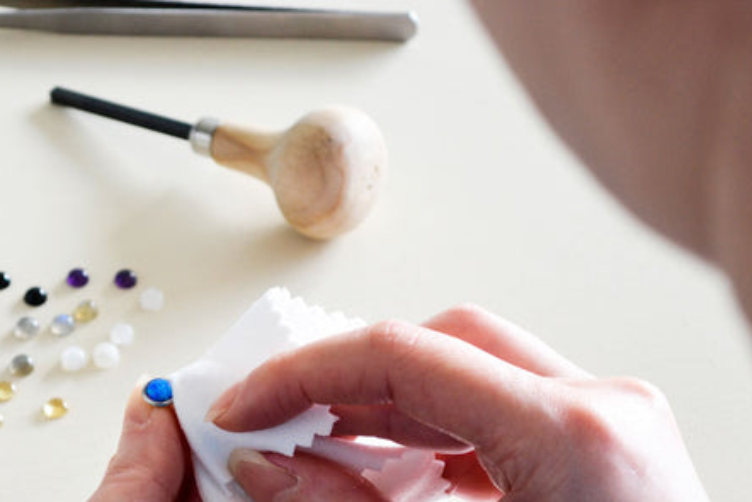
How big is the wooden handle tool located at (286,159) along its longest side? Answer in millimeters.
roughly 111 mm
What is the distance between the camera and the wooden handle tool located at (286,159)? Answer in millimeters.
roughly 559 mm
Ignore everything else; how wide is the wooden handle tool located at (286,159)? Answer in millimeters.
roughly 33 mm
